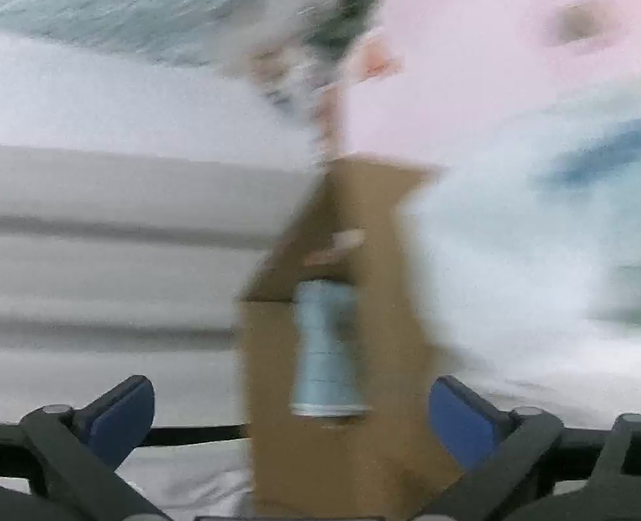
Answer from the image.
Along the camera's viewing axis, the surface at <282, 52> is 190cm out.
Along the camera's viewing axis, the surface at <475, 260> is 29cm out.
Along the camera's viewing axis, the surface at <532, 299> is 25cm out.
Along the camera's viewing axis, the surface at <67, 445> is 7cm out.
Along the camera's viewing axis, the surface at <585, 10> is 32cm out.
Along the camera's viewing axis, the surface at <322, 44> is 178cm out.
